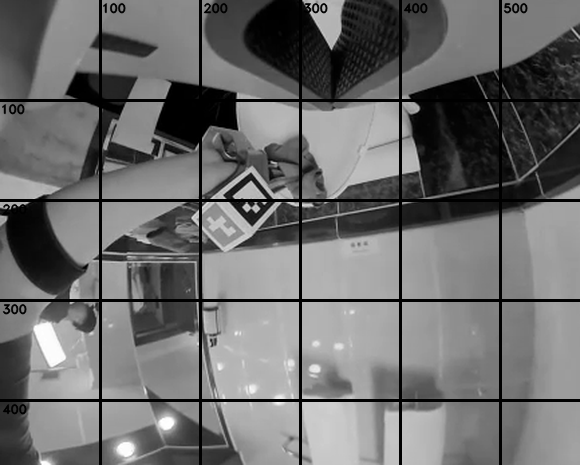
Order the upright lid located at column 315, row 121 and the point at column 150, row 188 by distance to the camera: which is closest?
The point at column 150, row 188
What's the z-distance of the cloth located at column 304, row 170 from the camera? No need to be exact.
37 centimeters
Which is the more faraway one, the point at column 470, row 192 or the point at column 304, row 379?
The point at column 304, row 379
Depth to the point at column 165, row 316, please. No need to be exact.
91 centimeters
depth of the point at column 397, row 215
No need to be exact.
44 centimeters
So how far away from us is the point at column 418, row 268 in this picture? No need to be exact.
40 centimeters
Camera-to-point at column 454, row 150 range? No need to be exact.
35 centimeters
